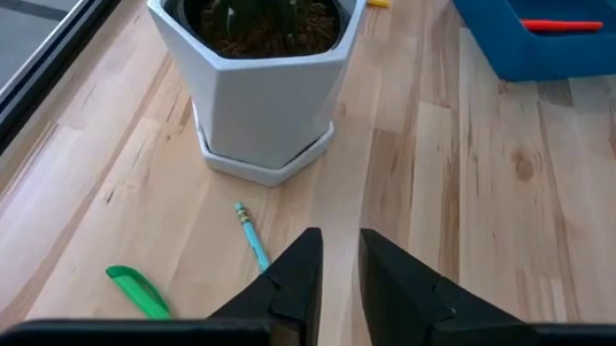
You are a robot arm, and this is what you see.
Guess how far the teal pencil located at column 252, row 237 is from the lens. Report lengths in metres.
Maybe 0.300 m.
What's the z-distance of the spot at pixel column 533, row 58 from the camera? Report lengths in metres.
Looks like 0.396 m.
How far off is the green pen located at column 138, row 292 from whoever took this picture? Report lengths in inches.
Approximately 10.5 in.
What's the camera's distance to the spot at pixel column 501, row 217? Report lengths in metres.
It's 0.336 m away.
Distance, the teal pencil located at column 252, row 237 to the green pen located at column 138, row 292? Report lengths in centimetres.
It comes to 9.1 cm.
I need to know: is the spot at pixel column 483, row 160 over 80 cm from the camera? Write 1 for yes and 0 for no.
0
